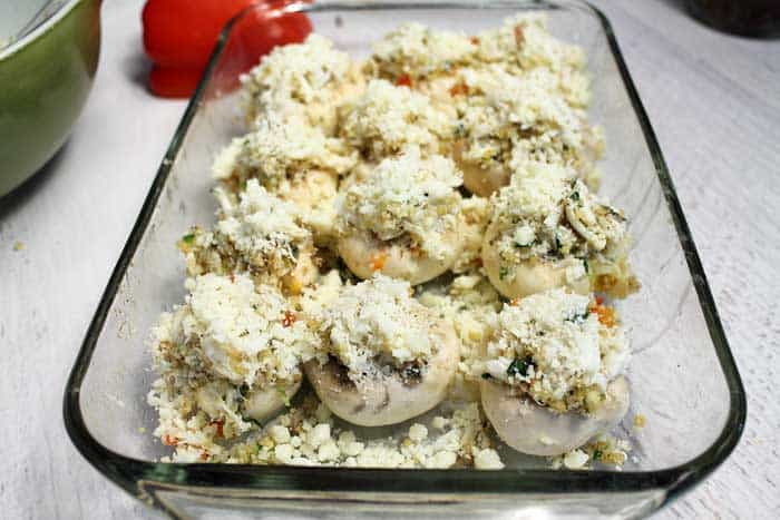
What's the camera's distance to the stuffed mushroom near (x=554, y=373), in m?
0.340
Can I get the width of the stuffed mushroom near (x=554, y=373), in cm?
4.8
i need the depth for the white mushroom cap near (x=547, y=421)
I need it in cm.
34.4
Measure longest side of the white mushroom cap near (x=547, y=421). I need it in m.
0.043
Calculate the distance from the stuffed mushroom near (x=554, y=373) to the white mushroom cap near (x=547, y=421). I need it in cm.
1.6
